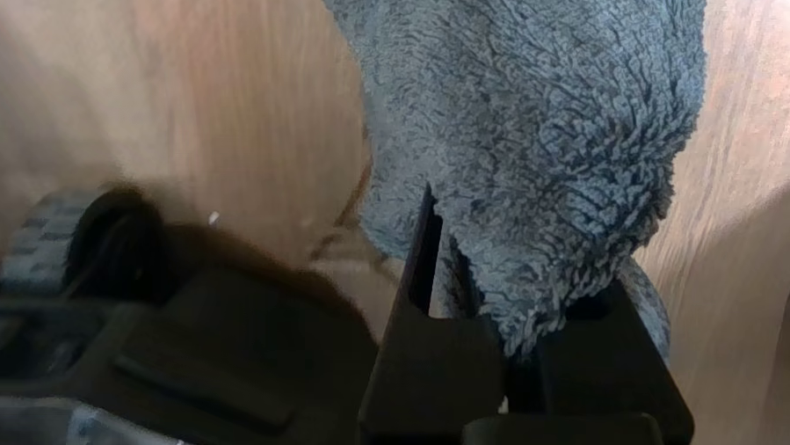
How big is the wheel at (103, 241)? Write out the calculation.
Actual span ≈ 12.5 cm
Edge pixels: (9, 244), (162, 240)
Span in the image = √((162 − 9)² + (244 − 240)²) = 153 px
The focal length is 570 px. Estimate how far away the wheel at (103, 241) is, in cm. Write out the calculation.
Distance from the camera = focal length × actual span / span in the image = 570 × 12.5 / 153 = 46.6 cm
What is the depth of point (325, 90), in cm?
47.4
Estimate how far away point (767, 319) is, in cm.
59.2
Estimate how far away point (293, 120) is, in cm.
48.9
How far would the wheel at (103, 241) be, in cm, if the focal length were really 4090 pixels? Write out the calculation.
Distance from the camera = focal length × actual span / span in the image = 4090 × 12.5 / 153 = 334.2 cm
